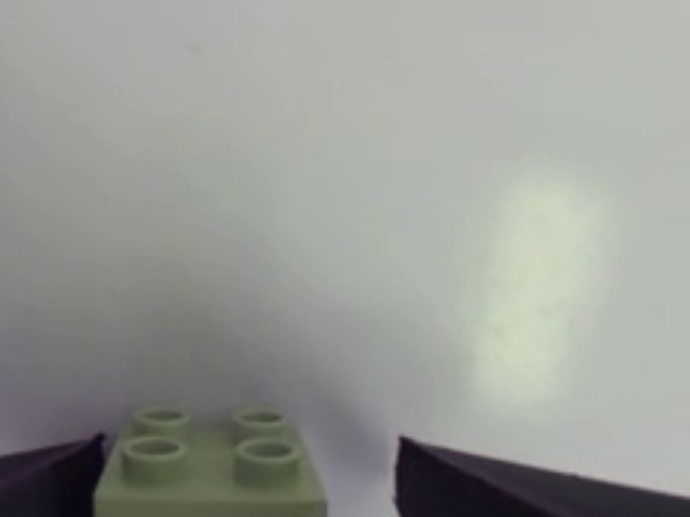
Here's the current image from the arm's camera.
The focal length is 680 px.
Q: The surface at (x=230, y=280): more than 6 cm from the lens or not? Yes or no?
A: Yes.
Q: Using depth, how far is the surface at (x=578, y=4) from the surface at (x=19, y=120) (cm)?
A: 10.7
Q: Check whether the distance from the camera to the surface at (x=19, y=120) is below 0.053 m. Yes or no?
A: No.
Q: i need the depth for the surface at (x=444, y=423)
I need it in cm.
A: 12.2
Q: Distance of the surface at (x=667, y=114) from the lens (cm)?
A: 12.8
